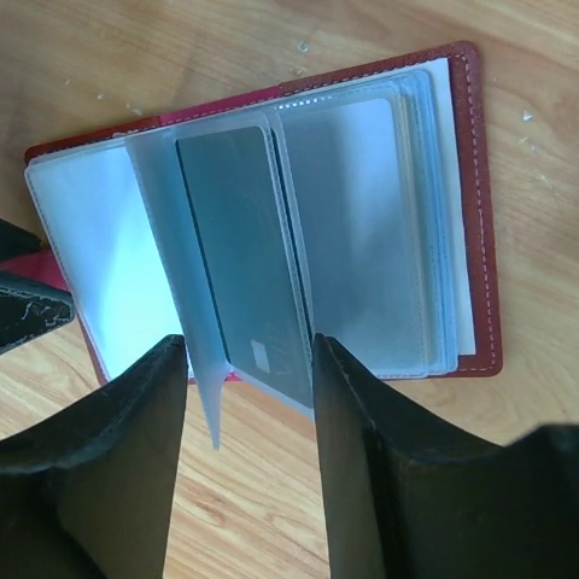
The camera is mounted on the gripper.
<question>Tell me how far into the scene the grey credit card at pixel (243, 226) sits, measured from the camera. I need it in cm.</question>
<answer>15.5 cm</answer>
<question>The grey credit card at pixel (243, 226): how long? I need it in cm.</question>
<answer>8.5 cm</answer>
